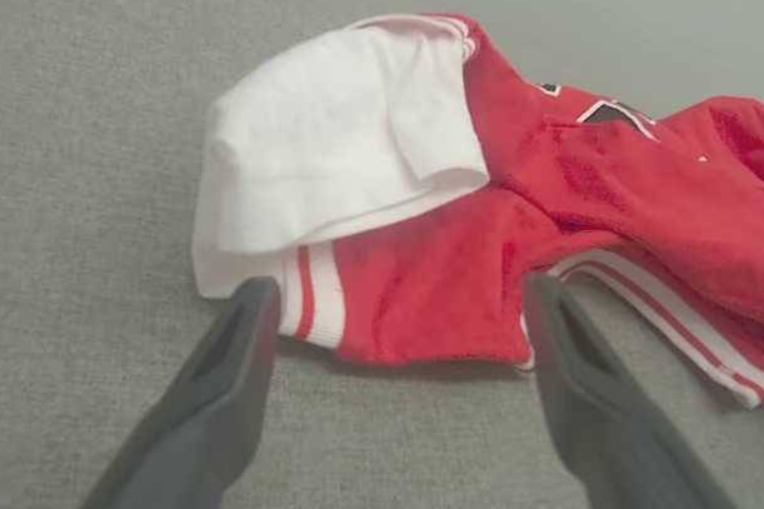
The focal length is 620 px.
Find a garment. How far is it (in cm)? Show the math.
Position in the image: (341, 139)
Edge pixels: (287, 50), (364, 230)
Span in pixels = sqrt((364 - 287)^2 + (230 - 50)^2) = 196 px
Real span ≈ 5.4 cm
Depth = focal length * real span / span in pixels = 620 * 5.4 / 196 = 17.1 cm
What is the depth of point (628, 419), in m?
0.074
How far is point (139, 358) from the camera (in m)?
0.148
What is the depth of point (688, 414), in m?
0.236
